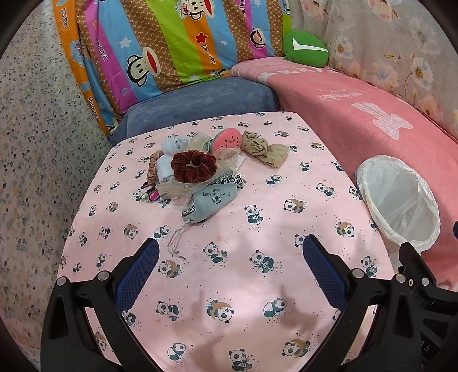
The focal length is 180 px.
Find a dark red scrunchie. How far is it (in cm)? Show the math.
Location: (204, 162)
Opposite edges: (171, 166), (216, 166)
Size in pixels = 216 - 171 = 45 px
Real size: about 8.1 cm
Distance = focal length * real size / size in pixels = 180 * 8.1 / 45 = 32.4 cm
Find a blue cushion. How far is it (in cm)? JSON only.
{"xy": [223, 96], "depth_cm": 73.5}
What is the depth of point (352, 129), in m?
0.43
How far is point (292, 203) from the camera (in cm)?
29.1
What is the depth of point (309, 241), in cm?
10.2
